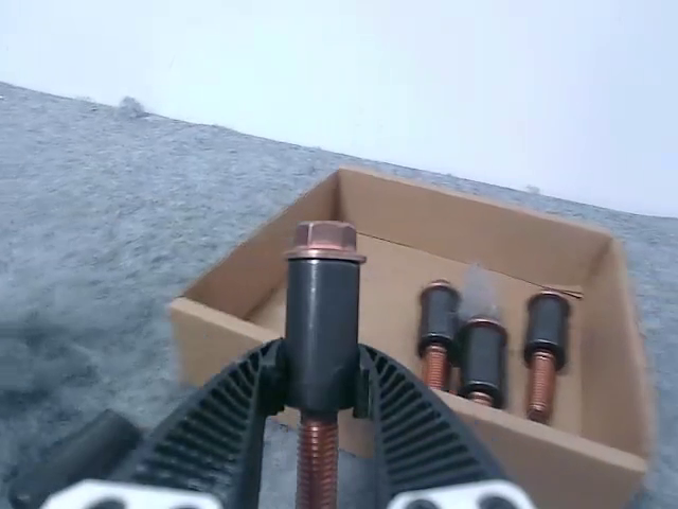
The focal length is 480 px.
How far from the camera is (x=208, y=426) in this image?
3.42 inches

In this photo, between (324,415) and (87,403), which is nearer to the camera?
(324,415)

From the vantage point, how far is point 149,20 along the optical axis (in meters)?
0.452

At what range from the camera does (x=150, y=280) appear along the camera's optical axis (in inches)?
9.58

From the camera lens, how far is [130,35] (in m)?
0.466

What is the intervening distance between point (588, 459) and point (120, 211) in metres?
0.288

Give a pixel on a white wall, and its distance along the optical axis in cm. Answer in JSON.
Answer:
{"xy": [424, 74], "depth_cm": 38.9}

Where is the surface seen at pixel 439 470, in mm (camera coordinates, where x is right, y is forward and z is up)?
(15, 80, -36)

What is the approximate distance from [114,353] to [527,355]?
174 mm

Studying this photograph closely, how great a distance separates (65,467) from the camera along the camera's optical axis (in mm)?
139

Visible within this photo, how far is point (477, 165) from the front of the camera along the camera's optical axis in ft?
1.337

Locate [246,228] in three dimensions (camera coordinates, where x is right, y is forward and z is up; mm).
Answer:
(-65, 301, 17)

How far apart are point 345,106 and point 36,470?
1.168 ft

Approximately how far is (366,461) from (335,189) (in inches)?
6.36

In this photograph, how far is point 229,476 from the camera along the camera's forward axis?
0.078 metres

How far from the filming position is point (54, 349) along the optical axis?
0.643ft

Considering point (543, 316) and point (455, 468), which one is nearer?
point (455, 468)

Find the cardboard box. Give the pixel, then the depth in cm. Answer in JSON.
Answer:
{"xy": [265, 278], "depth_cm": 22.7}

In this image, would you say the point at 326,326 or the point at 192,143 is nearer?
the point at 326,326
